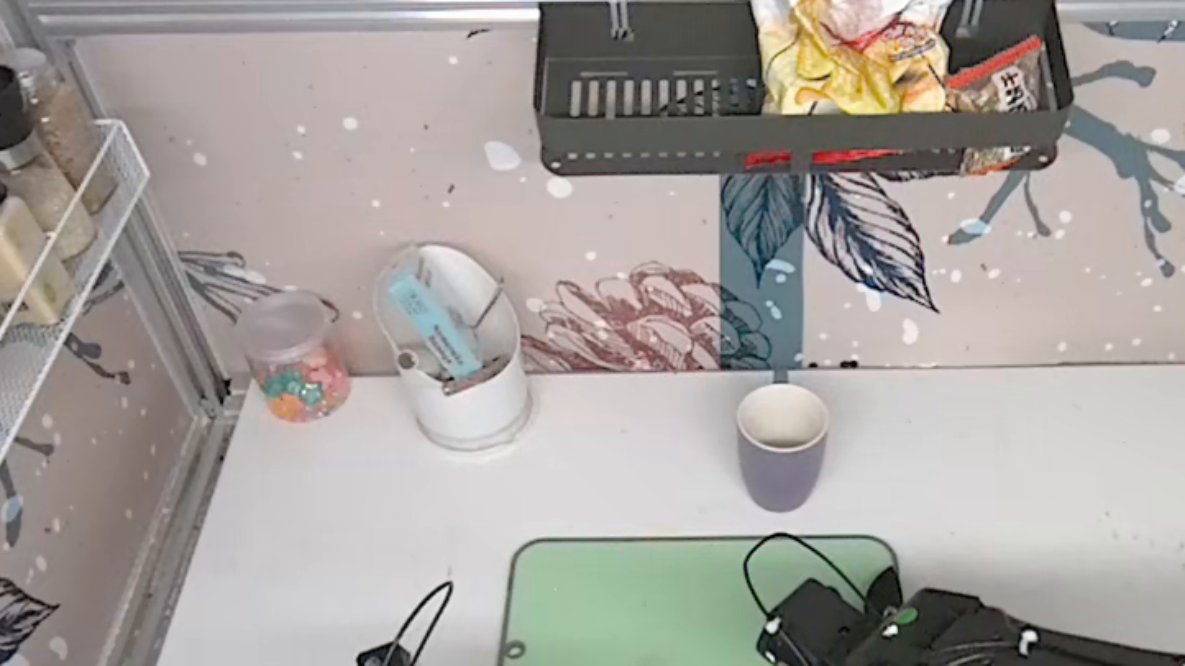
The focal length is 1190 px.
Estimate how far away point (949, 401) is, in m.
1.22
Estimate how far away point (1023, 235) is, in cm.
117.8
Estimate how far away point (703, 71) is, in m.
0.96
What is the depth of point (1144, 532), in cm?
109.6
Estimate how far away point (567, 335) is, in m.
1.24
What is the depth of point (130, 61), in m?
0.99
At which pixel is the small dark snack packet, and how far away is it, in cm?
(1021, 79), 87.6 cm
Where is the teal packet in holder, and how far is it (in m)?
(448, 340), 1.061 m
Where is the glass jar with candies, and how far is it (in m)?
(297, 348), 1.148 m
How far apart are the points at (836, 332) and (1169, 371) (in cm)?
35.7
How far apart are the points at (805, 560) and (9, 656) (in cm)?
64.2
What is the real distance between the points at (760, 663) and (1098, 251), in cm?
55.4
